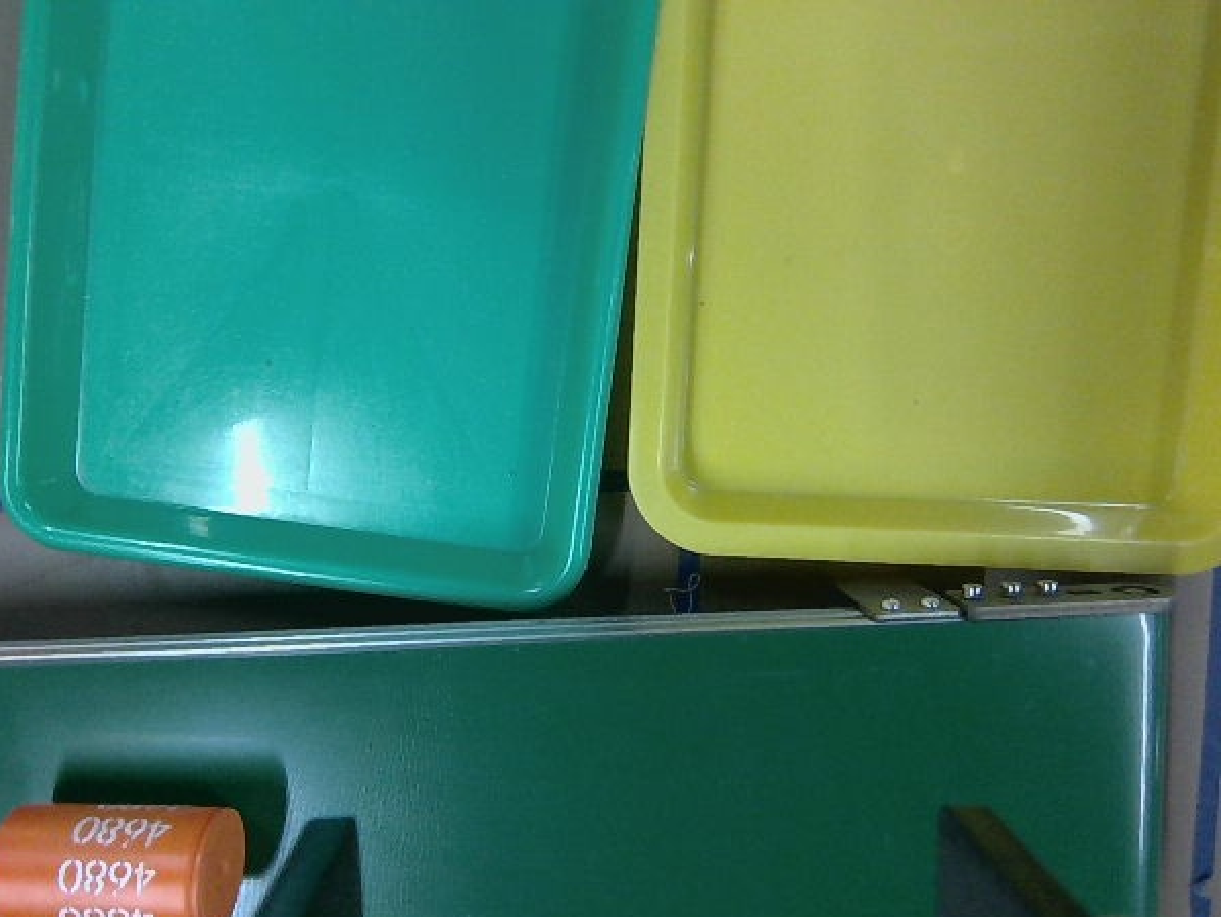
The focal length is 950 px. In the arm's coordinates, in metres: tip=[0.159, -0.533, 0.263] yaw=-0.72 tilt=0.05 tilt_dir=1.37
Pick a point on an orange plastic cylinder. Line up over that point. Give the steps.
Orange plastic cylinder: pixel (84, 869)
Where the gripper would land: (615, 579)
Error right in the picture ≈ -0.192 m
Error up in the picture ≈ -0.086 m
Picture right, in the arm's axes = (cos(yaw), sin(yaw)) = (cos(-0.72), sin(-0.72)) = (0.752, -0.659)
Picture up, in the arm's axes = (-sin(yaw), cos(yaw)) = (0.659, 0.752)
Move = error right · picture right + error up · picture up = -0.192 · (0.752, -0.659) + (-0.086) · (0.659, 0.752) = (-0.201, 0.062) m
New position = tip + move = (0.159, -0.533) + (-0.201, 0.062) = (-0.042, -0.471) m
Distance to move = √((-0.201)² + 0.062²) = 0.210 m
Already lined up (within 0.02 m)? 0.210 ≥ 0.02, so no
